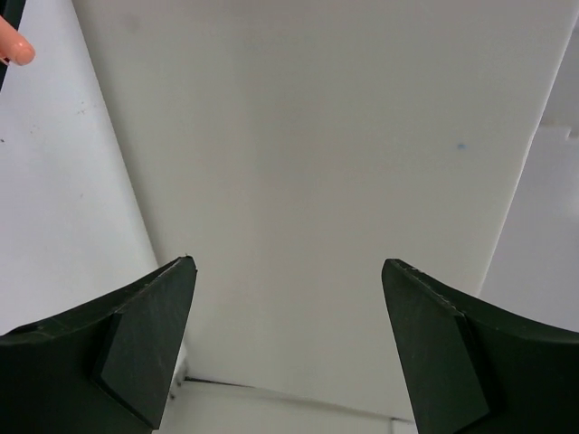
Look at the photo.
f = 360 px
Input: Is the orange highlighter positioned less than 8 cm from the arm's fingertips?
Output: no
